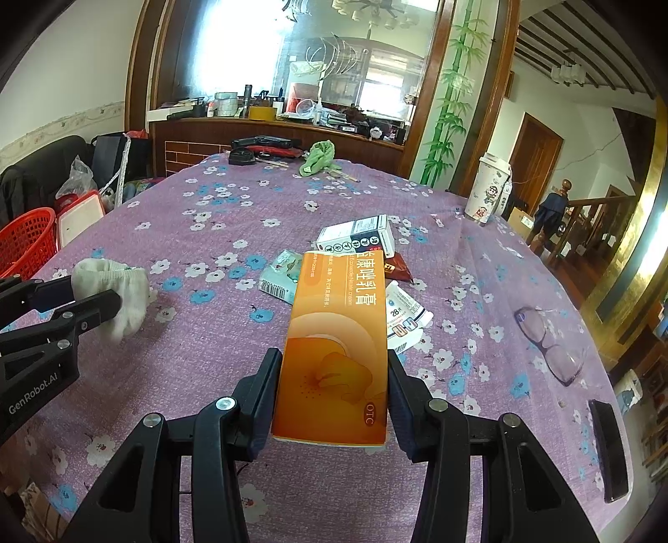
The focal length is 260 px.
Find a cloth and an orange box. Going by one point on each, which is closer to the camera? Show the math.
Cloth: pixel (124, 277), depth ≈ 12.7 cm
Orange box: pixel (332, 381), depth ≈ 10.0 cm
Depths: 10.0 < 12.7
Closer: orange box
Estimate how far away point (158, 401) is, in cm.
13.5
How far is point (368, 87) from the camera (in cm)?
78.3
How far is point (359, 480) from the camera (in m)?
0.125
